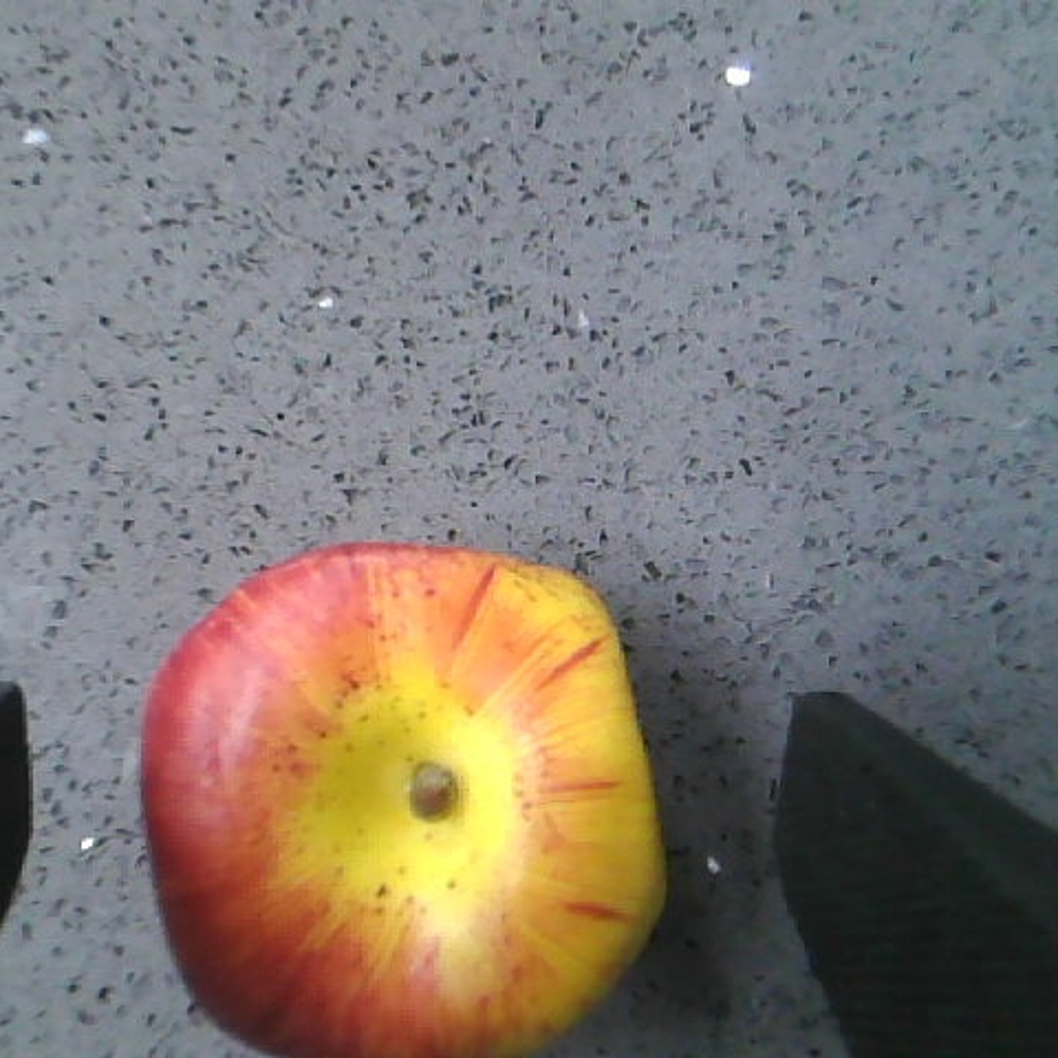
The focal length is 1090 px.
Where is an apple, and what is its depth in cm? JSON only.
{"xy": [404, 836], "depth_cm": 12.4}
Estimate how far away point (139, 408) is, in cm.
19.3
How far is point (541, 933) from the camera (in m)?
0.121
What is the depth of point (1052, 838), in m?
0.084
